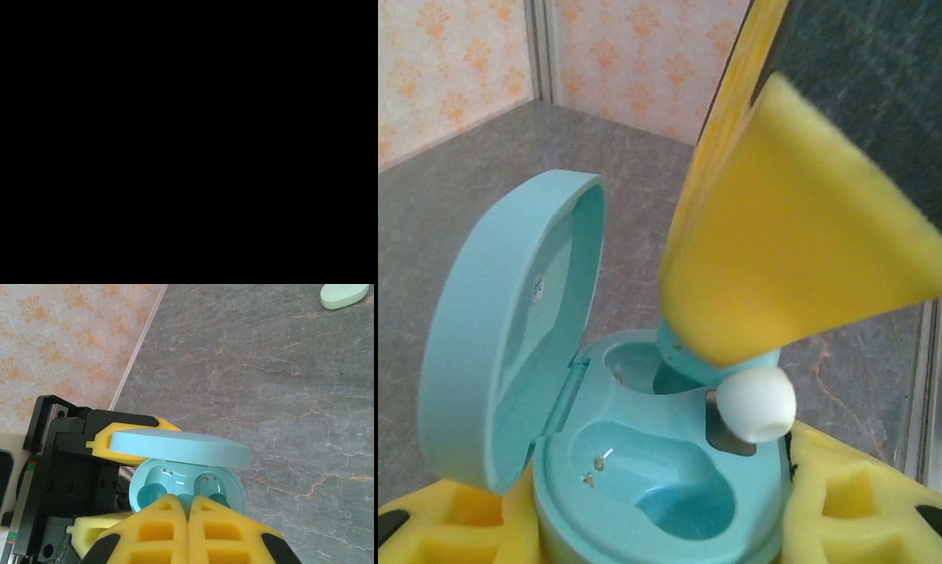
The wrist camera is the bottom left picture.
how much farther is the point at (67, 319) compared to the point at (95, 507)
Give it in centimeters. Return JSON. Answer: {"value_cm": 38.7}
Estimate the distance that separates the point at (159, 311) and the green case located at (346, 294). Give it in centimeters. Return JSON. Answer: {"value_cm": 41.3}
Check whether the distance from the camera to the green case located at (346, 294) exceeds 20 cm. Return JSON. Answer: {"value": true}
In three-dimensional space, how far apart are the point at (95, 507) and the point at (9, 463) in centimeters? Return JSON. Answer: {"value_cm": 5.6}
Checking: how far is the point at (149, 492) from my camera right now in centimeters? Return JSON. Answer: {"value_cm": 12.0}
So how far away from us is the point at (261, 502) in this picture in centimeters? Return JSON. Answer: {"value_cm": 35.4}
What's the depth to the point at (9, 463) in centimeters? Return JSON. Answer: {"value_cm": 12.2}
